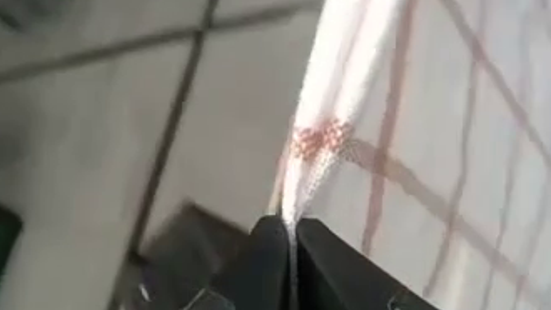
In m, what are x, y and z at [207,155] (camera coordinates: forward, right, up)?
(2.128, -0.271, -0.003)

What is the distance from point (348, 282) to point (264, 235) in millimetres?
23

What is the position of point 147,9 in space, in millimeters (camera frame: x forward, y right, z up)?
(2867, -693, 788)

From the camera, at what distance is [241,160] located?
2.010 m

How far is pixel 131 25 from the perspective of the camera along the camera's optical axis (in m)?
2.904

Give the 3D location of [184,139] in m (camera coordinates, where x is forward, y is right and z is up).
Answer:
(2.251, -0.386, 0.067)

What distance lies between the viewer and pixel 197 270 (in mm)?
1019

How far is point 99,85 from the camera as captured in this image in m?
2.843

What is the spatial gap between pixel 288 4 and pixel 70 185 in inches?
54.20

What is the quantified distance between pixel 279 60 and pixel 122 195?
0.909 meters

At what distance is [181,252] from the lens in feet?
3.497

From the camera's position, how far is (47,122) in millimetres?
3022

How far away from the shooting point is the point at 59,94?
308.0 cm

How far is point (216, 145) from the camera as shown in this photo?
2125mm

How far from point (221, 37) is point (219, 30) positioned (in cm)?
4.4

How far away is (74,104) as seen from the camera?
292.8 cm
